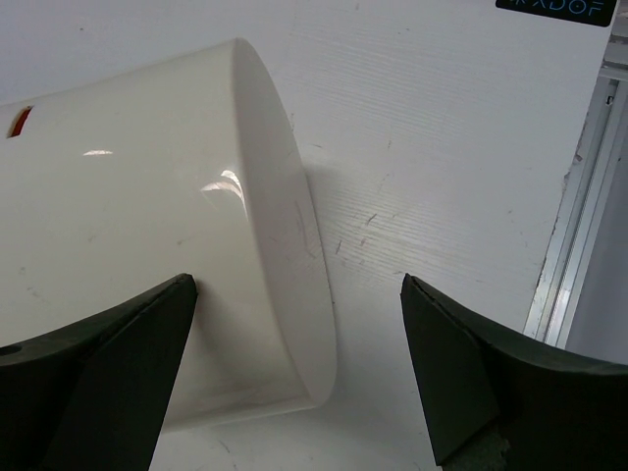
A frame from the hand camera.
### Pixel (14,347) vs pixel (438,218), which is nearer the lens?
Pixel (14,347)

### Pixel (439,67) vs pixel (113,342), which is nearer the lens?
Pixel (113,342)

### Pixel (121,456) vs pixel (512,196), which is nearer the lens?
Pixel (121,456)

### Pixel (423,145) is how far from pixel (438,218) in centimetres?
7.6cm

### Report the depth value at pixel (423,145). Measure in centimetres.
38.9cm

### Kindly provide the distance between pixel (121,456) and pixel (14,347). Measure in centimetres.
3.8cm

